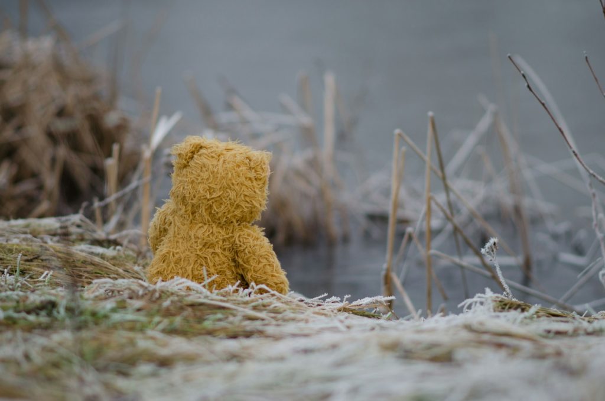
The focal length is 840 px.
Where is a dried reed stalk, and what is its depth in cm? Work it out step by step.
Pixel: (428, 218)
Edges: (429, 113), (429, 314)
Size in the image = 314 - 113 = 201 px
Physical size ≈ 34.5 cm
Depth = focal length × physical size / size in the image = 840 × 34.5 / 201 = 144.2 cm
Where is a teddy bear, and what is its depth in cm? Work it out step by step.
Pixel: (215, 219)
Edges: (211, 139), (218, 287)
Size in the image = √((218 - 211)² + (287 - 139)²) = 148 px
Physical size ≈ 20.0 cm
Depth = focal length × physical size / size in the image = 840 × 20.0 / 148 = 113.5 cm
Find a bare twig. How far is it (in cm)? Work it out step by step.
Pixel: (509, 282)
Edges: (431, 251), (579, 311)
Size in the image = √((579 - 431)² + (311 - 251)²) = 160 px
Physical size ≈ 27.3 cm
Depth = focal length × physical size / size in the image = 840 × 27.3 / 160 = 143.3 cm
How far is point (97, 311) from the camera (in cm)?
91.1
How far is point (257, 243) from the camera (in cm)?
114.7
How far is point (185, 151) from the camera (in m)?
1.125
